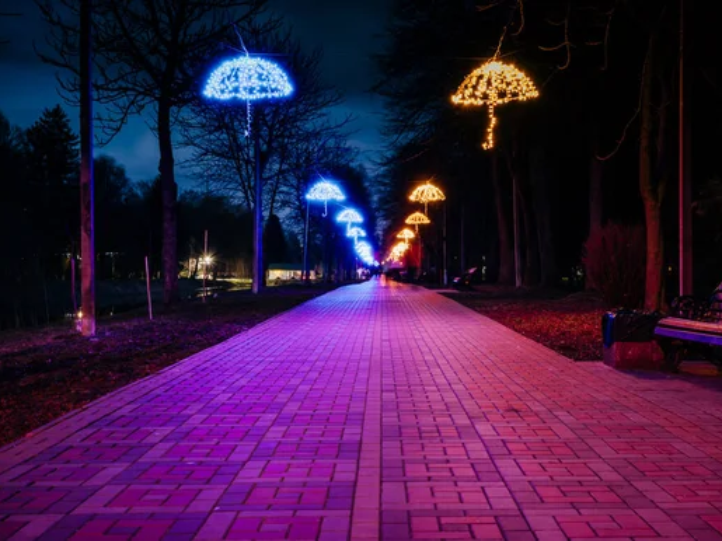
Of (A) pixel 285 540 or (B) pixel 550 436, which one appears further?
(B) pixel 550 436

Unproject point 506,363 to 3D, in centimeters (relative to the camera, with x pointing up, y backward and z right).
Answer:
(-138, -994, 216)

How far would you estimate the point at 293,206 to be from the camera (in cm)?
4632

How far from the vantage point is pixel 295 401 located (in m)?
7.32

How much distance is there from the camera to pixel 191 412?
6.80 metres

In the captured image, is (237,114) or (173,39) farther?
(237,114)

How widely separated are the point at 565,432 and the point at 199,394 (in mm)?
4052

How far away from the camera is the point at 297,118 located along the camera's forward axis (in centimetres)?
3642

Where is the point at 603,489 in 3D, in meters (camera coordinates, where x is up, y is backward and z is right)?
(-1.45, -4.43, 1.60)

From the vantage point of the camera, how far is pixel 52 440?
571 cm

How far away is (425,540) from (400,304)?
20.9m

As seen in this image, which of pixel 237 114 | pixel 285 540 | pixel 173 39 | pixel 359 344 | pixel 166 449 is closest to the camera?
pixel 285 540

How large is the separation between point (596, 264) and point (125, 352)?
40.4 feet

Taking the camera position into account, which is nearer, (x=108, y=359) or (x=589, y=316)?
(x=108, y=359)

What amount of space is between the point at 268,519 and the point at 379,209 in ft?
193

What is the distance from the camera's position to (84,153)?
44.1 feet

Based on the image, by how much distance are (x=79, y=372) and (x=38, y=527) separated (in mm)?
5885

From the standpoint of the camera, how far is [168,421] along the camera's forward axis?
6440 millimetres

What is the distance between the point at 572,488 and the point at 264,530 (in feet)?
6.75

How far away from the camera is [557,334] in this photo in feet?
45.1

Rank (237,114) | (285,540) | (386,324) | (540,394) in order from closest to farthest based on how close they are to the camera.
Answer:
(285,540), (540,394), (386,324), (237,114)

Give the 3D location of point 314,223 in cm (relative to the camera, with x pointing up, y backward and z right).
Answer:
(384, -5518, -377)

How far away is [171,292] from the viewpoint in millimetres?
22520
